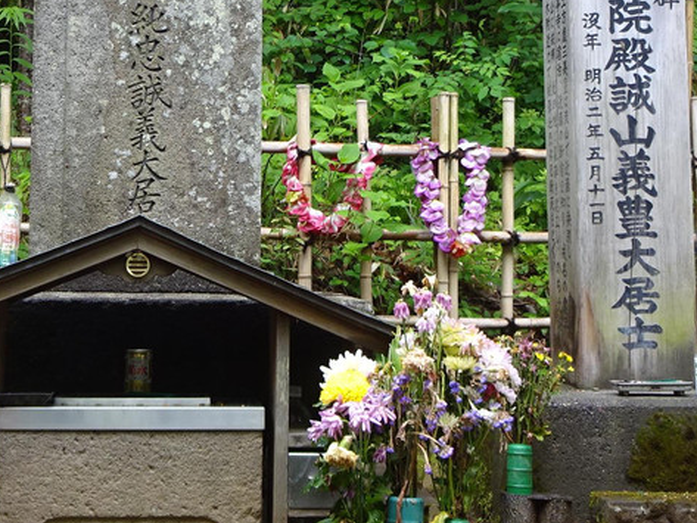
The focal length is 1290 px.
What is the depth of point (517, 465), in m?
5.348
